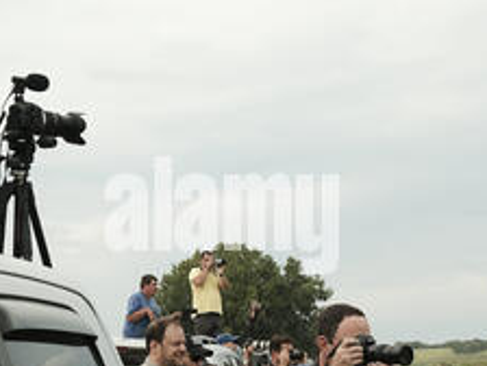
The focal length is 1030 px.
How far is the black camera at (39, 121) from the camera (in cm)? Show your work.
Endpoints: (4, 118), (83, 135)
Actual size ~ 32.0 cm
Size in pixels = sqrt((83 - 4)**2 + (135 - 118)**2) = 81 px
Distance from the camera = focal length * actual size / size in pixels = 1030 * 32.0 / 81 = 406.9 cm
